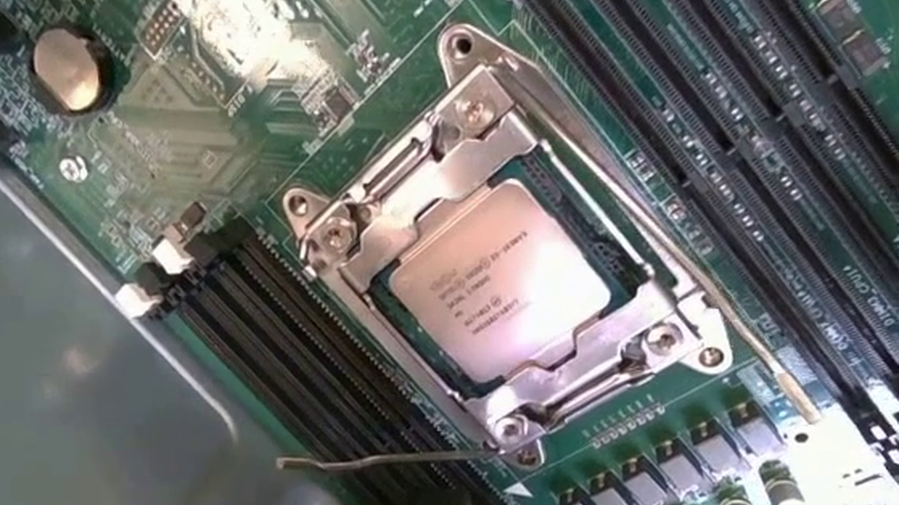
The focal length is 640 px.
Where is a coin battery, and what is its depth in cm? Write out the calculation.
Location: (68, 66)
Endpoints: (71, 24), (71, 113)
Span in the image = 113 - 24 = 89 px
Real span ≈ 2.2 cm
Distance = focal length * real span / span in the image = 640 * 2.2 / 89 = 15.8 cm
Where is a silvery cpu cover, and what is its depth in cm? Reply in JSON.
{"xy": [401, 192], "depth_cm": 15.0}
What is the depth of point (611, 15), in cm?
12.6
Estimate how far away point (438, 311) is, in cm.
15.9
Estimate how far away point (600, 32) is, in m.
0.128
